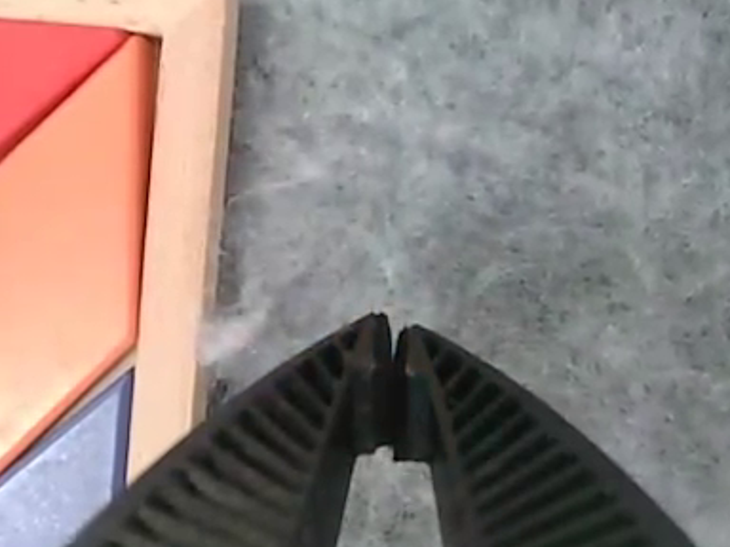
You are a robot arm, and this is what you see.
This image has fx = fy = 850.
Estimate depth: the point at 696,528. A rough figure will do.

145 mm

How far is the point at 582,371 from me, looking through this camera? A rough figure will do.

144 mm

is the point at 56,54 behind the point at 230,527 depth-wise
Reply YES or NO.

YES

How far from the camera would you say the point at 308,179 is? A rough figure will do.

145 mm

